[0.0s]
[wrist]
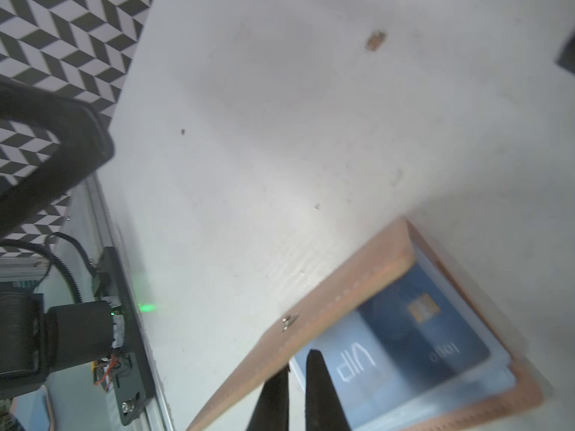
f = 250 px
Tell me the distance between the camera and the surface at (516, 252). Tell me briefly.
The depth is 4.2 inches.

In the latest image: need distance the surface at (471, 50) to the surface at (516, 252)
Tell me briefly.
Close to 3.4 inches.

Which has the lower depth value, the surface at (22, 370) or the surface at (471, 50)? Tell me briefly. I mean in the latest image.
The surface at (471, 50) is closest.

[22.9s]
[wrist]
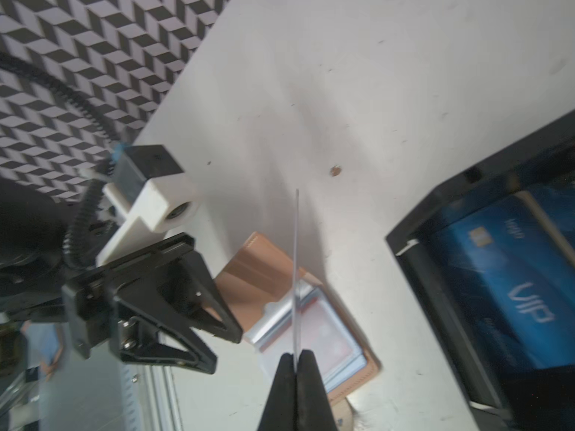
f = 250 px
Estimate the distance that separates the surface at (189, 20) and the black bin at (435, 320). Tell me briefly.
Estimated: 18.8 inches.

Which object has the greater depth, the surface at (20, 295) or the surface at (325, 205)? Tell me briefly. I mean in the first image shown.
That's the surface at (20, 295).

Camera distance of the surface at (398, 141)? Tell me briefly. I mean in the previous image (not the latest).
5.3 inches, roughly.

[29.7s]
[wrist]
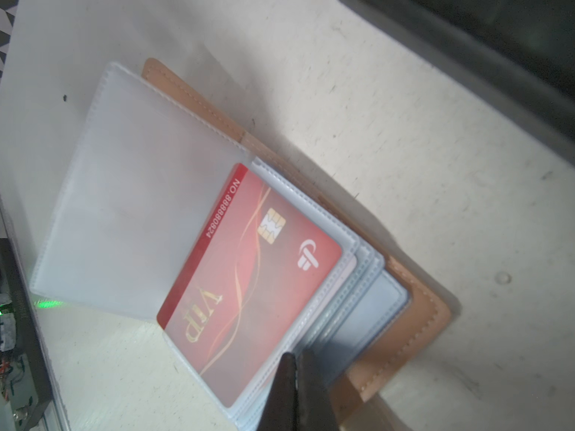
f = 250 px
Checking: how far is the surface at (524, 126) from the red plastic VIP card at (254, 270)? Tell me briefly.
Roughly 3.7 inches in a straight line.

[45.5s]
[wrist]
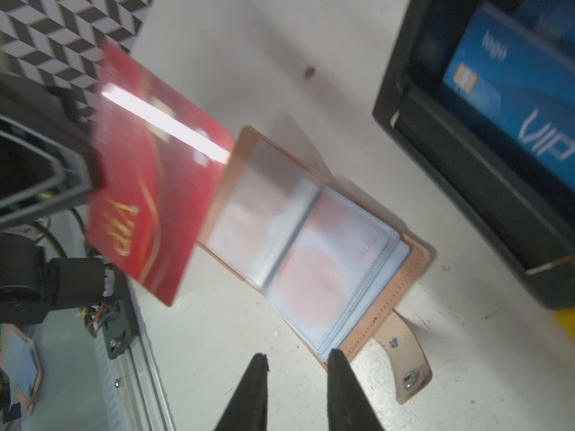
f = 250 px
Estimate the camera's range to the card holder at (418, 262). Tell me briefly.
It's 5.9 inches away.

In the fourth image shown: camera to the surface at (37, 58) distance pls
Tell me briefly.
Its depth is about 14.5 inches.

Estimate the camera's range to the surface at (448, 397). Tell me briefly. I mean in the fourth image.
Somewhere near 5.3 inches.

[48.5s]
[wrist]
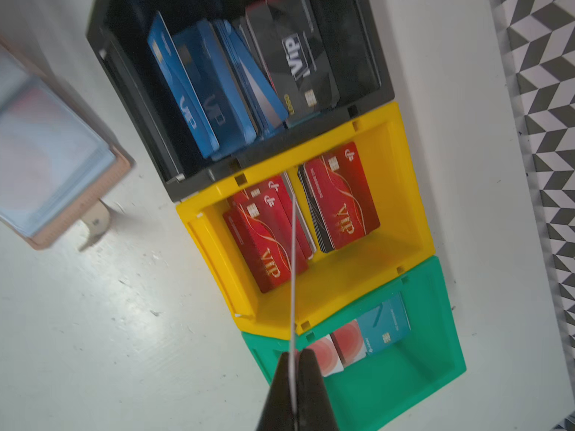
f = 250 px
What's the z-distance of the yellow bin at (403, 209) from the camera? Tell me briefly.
Roughly 8.8 inches from the viewpoint.

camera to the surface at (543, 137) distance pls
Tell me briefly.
About 12.1 inches.

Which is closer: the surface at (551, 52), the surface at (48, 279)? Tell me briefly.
The surface at (48, 279) is nearer the lens.

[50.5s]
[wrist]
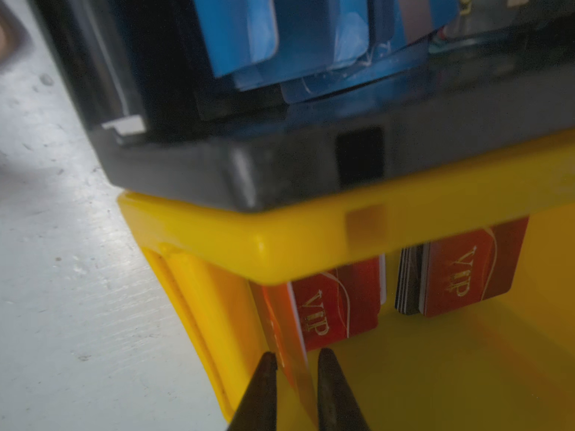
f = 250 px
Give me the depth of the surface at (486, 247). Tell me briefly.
Estimated at 5.0 inches.

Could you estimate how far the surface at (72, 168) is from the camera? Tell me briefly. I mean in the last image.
The camera is 3.8 inches from the surface at (72, 168).

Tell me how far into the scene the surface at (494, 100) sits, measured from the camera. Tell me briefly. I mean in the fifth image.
Roughly 12.7 inches from the viewpoint.

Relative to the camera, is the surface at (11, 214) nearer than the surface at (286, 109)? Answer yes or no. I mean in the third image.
No

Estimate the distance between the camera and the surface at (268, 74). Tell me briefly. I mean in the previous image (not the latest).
8.8 inches or so.

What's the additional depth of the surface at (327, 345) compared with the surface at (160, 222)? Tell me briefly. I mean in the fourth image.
About 2.2 inches.

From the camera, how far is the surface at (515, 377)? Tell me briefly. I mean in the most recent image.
I'd estimate 4.5 inches.

